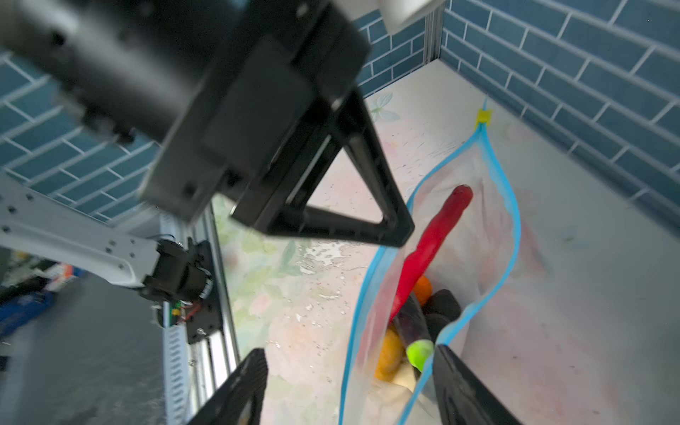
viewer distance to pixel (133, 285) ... 34.4 centimeters
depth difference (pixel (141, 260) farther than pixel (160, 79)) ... 28.5 centimeters
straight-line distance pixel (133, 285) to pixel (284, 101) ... 42.3 centimeters
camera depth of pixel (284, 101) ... 5.8 centimeters
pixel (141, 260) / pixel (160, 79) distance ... 38.9 centimeters
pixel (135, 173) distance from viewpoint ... 58.6 centimeters
